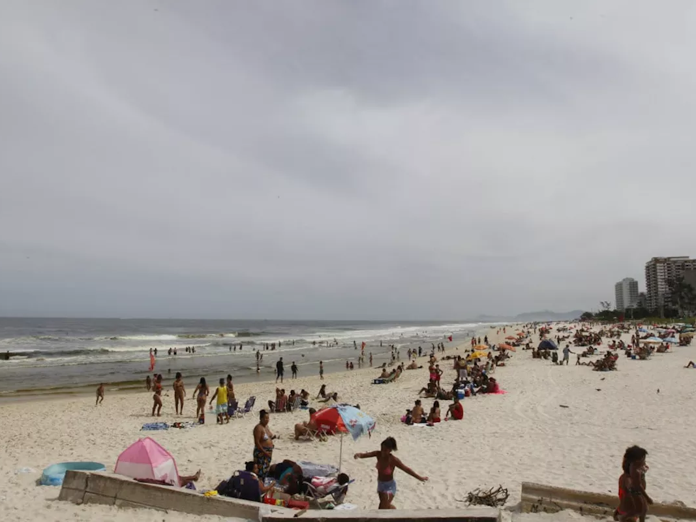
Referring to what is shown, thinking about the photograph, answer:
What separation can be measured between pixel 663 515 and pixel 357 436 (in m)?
5.00

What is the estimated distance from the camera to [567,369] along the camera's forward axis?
25.5 metres

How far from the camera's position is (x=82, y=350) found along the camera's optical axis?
48890mm

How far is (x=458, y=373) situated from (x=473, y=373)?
1342mm

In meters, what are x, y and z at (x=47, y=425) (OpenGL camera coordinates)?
(-10.01, -5.48, -15.21)

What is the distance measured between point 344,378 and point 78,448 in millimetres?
19171

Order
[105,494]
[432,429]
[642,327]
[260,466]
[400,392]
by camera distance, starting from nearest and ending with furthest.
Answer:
[105,494] < [260,466] < [432,429] < [400,392] < [642,327]

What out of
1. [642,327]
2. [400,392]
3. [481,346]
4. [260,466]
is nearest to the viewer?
[260,466]

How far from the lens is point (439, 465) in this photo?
9.50 metres

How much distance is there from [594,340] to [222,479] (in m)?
40.4

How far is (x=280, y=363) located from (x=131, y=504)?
72.1ft

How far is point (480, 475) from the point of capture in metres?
8.74

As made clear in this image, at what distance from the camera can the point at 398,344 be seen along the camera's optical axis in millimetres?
65643

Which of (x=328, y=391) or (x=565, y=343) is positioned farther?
(x=565, y=343)

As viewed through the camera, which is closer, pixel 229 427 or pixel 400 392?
pixel 229 427

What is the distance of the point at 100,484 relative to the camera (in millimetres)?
6929

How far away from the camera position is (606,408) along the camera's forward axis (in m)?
14.6

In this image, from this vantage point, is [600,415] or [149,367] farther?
[149,367]

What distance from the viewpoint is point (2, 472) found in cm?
905

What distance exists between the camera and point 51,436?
525 inches

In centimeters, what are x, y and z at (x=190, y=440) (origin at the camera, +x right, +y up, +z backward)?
(-427, -485, -1234)

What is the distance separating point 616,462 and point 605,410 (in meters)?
5.70

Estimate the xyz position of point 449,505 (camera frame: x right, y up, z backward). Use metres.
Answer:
(1.61, -3.91, -7.30)
